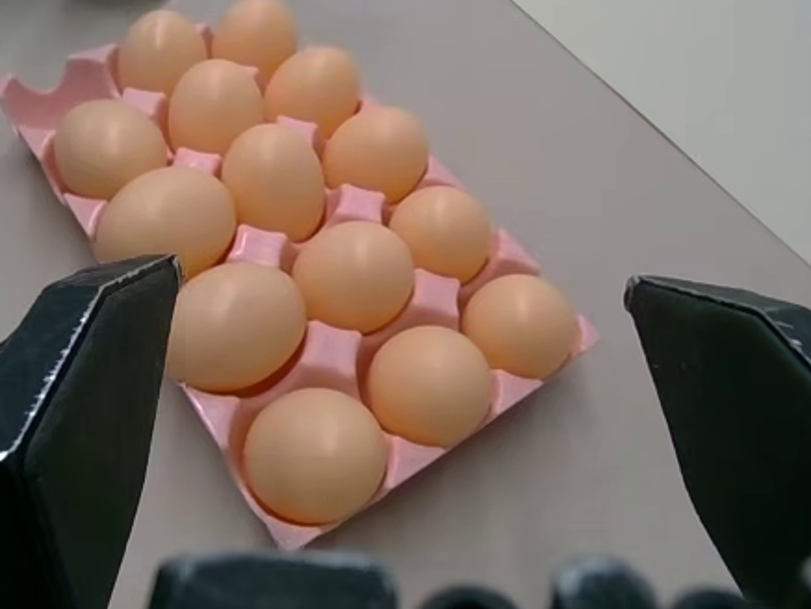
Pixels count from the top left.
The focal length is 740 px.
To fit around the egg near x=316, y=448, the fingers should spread 0.040 m.
